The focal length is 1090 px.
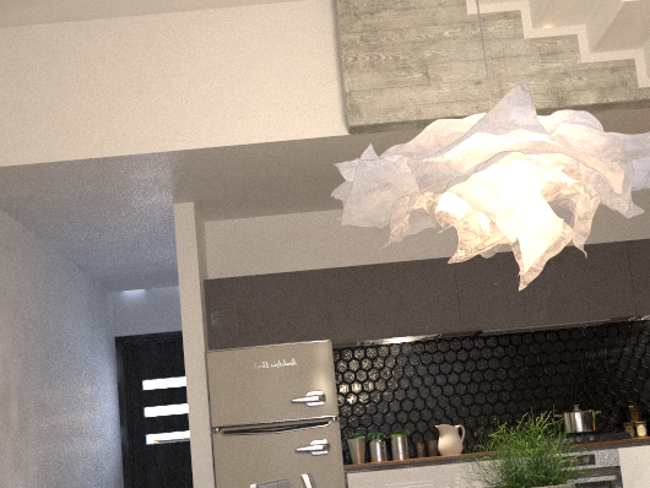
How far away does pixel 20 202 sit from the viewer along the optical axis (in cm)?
692

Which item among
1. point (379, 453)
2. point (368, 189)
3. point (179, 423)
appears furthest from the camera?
point (179, 423)

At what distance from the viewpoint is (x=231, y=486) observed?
690 cm

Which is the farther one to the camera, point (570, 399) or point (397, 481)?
point (570, 399)

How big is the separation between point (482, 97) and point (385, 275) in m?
1.90

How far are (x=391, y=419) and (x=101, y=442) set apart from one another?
3072 mm

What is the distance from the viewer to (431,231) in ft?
26.0

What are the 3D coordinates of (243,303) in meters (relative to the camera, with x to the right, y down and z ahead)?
(-0.56, 0.41, 7.48)

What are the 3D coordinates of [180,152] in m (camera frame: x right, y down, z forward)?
(-0.82, -0.52, 6.15)

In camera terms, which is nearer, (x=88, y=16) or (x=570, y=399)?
(x=88, y=16)

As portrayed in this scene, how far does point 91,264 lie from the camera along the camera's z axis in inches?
360

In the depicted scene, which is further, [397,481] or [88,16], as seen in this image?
[397,481]

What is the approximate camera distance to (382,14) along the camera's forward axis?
19.9 ft

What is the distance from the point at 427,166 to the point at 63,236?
208 inches

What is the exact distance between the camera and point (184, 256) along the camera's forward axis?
286 inches

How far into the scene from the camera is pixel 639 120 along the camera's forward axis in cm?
641

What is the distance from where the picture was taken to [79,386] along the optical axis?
8.81 m

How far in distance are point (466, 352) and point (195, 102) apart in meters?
2.84

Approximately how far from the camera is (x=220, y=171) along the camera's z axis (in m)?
6.62

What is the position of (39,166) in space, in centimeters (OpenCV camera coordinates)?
(-162, -44, 615)

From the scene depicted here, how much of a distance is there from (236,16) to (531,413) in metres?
3.49

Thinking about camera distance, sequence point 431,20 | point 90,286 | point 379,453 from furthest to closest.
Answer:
point 90,286 → point 379,453 → point 431,20

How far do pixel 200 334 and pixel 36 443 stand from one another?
1378 mm
